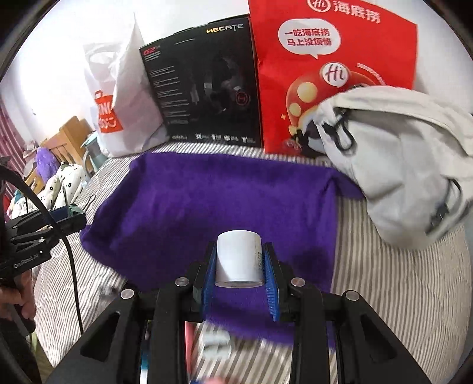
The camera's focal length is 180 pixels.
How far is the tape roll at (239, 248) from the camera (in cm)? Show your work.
Physical size ~ 2.6 cm
Edges: (216, 259), (262, 259)
Size in pixels = 262 - 216 = 46 px
Distance = focal length * physical size / size in pixels = 180 * 2.6 / 46 = 10.2 cm
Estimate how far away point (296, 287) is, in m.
0.075
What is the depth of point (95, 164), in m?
0.436
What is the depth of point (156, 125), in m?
0.340
